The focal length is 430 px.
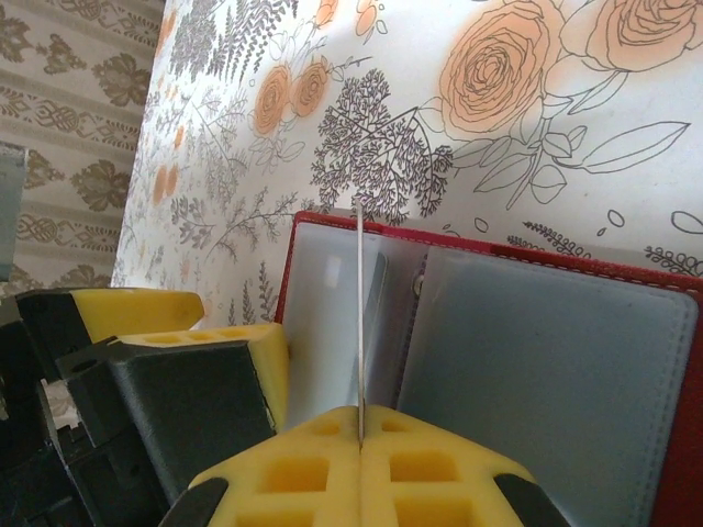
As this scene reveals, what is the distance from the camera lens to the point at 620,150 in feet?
0.309

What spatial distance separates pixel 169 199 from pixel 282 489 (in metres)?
0.348

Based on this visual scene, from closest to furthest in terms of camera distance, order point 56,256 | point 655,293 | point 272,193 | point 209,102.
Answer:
1. point 655,293
2. point 272,193
3. point 209,102
4. point 56,256

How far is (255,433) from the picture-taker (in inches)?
5.26

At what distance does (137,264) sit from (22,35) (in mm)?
322

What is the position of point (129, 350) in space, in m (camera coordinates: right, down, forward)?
(-0.061, 0.024, 0.115)

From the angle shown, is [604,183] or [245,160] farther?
[245,160]

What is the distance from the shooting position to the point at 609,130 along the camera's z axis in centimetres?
9.7

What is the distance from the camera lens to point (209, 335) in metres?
0.139

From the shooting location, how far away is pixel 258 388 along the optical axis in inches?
5.27

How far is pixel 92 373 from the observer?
107 mm

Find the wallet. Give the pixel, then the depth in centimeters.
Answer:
(538, 363), 9.7 centimeters

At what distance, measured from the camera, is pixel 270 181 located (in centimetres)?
22.4

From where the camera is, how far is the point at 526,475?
0.063 metres

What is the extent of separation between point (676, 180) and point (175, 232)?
332 millimetres

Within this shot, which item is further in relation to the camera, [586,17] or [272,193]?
[272,193]

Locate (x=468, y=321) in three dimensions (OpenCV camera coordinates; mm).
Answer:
(30, 15, 113)

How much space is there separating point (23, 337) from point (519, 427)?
167 millimetres
